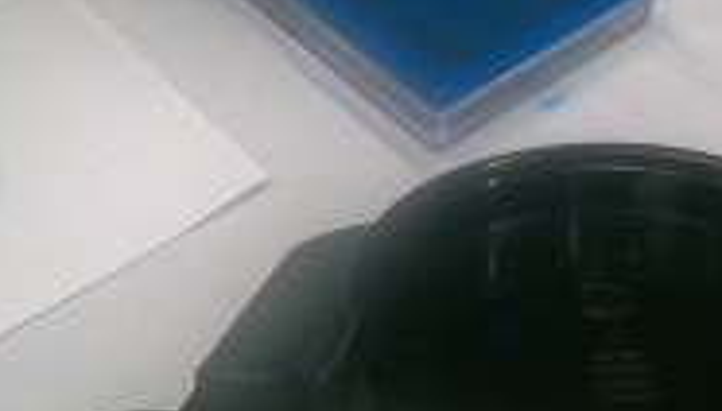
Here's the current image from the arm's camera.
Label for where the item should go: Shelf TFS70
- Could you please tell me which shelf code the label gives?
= Shelf TFS70
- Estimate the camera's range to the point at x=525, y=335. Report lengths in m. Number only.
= 0.083
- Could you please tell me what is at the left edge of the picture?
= It looks like a plain white sheet of paper or card, with one corner pointing to the right.
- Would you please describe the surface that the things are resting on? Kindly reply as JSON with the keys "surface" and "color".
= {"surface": "flat surface", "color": "white"}
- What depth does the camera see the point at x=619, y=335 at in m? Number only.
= 0.082
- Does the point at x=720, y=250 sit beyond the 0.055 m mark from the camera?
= Yes
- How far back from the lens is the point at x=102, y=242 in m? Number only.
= 0.203
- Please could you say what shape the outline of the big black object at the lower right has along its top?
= Its top outline is rounded, like part of a circle.
